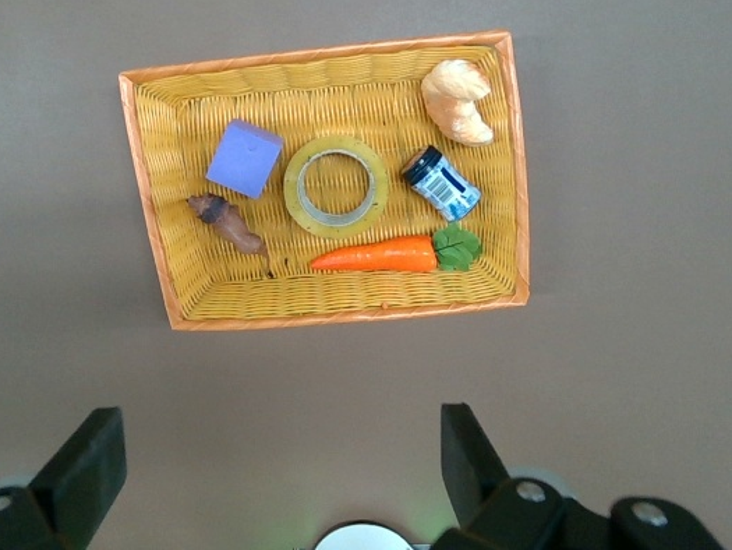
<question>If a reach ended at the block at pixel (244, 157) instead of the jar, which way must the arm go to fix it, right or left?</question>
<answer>right</answer>
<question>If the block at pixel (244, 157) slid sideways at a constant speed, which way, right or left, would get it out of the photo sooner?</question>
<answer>left</answer>
